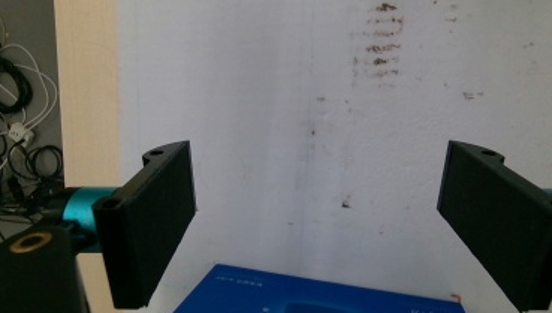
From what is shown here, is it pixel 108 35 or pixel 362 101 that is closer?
pixel 362 101

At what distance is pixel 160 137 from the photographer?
0.342 meters

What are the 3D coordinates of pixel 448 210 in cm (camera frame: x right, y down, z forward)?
(5.8, 1.8, 10.7)

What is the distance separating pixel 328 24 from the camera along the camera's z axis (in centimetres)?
28.6

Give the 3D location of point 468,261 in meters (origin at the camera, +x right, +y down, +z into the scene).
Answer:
(0.179, 0.097, 0.292)

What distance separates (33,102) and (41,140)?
0.443 ft

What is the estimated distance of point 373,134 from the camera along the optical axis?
293 mm

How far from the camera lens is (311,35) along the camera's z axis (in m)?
0.291

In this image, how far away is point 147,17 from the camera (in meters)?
0.324

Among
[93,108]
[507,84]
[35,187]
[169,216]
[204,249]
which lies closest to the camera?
[169,216]

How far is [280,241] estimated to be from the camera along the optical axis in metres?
0.331

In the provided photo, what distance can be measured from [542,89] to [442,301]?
20.7cm

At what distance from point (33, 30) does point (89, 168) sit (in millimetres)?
1061

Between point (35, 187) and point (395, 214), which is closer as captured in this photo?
point (395, 214)

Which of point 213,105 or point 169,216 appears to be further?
point 213,105

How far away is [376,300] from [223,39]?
0.285 m

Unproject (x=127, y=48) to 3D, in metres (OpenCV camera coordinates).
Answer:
(-0.150, -0.110, 0.334)

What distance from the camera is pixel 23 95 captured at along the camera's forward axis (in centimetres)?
117.4

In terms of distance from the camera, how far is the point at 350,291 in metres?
0.313

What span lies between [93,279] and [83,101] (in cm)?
21.6

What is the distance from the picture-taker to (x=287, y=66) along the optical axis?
0.300 m

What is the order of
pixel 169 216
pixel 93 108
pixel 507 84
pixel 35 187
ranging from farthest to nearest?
1. pixel 35 187
2. pixel 93 108
3. pixel 507 84
4. pixel 169 216

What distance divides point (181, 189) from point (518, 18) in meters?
0.297
